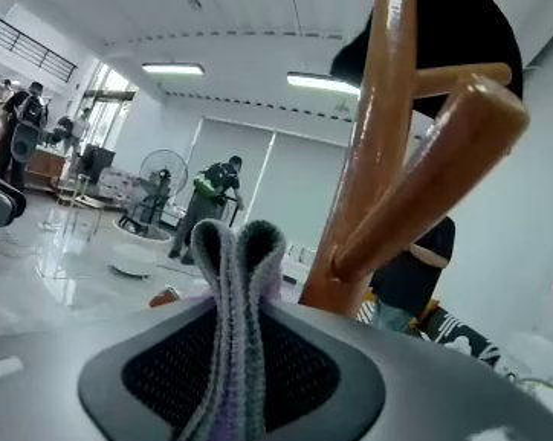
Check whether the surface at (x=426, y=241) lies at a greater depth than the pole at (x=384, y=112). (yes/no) Yes
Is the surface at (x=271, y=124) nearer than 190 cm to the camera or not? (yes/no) No
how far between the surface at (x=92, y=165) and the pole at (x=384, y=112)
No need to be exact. About 553 cm
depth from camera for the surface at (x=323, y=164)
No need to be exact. About 393 cm
